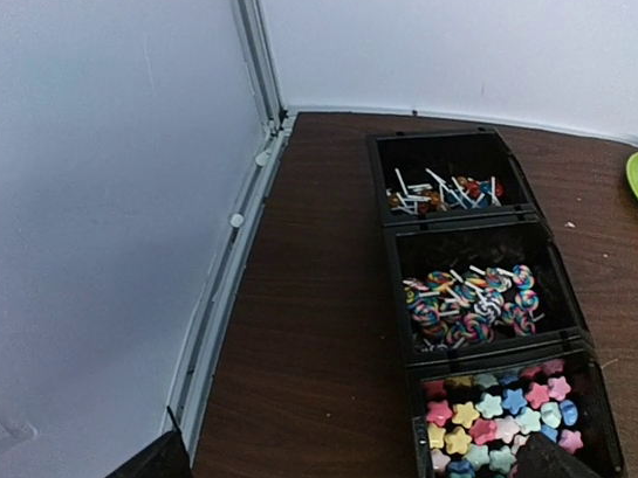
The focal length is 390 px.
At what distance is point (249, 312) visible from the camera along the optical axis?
0.381 metres

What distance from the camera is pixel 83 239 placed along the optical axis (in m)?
0.263

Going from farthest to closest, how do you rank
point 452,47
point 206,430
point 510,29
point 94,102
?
point 452,47 → point 510,29 → point 206,430 → point 94,102

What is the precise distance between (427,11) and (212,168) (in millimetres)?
331

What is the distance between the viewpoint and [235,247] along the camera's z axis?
449mm

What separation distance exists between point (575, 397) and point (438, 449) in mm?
130

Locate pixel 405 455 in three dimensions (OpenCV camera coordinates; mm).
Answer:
(69, 177, 283)

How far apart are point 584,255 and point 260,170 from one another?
42.4 cm

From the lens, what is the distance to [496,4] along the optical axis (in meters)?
0.391

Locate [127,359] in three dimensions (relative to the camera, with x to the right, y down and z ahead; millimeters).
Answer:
(-172, 104, 312)

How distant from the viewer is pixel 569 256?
1.207 feet

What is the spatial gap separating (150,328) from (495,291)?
0.330 meters

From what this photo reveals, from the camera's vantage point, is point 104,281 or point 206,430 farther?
point 206,430

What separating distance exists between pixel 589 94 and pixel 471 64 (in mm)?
182

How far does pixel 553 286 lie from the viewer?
320 mm

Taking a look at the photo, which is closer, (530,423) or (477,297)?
(530,423)

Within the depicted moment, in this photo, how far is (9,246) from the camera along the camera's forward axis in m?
0.195

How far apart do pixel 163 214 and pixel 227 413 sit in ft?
0.645

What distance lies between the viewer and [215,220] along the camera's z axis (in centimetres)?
46.7

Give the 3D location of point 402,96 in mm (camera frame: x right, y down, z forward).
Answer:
(119, -210, 542)

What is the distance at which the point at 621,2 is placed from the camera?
0.327m

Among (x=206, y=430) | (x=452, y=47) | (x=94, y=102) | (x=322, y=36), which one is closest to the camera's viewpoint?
(x=94, y=102)

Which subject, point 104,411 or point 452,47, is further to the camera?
point 452,47
